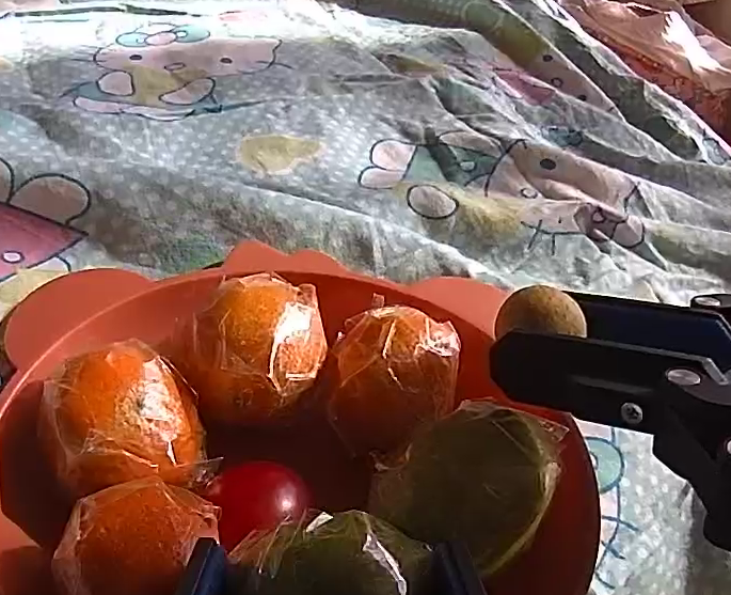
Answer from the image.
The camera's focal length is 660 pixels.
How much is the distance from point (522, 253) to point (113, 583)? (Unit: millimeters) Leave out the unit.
191
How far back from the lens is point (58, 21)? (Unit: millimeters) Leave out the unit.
313
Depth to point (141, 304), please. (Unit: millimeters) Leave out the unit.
181
